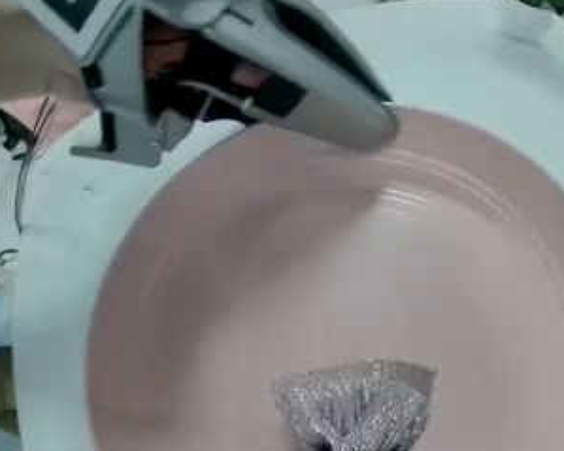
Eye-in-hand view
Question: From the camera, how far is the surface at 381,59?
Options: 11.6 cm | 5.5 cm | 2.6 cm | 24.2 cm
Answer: 24.2 cm

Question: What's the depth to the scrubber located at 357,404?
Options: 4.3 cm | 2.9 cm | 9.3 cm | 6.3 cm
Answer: 9.3 cm

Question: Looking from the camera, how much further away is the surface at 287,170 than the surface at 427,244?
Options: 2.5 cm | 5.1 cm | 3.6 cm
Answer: 3.6 cm

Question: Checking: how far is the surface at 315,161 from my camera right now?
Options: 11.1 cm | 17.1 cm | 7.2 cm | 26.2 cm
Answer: 17.1 cm

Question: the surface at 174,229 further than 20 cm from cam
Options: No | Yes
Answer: No

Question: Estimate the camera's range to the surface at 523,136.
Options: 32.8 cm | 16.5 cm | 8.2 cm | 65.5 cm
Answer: 16.5 cm

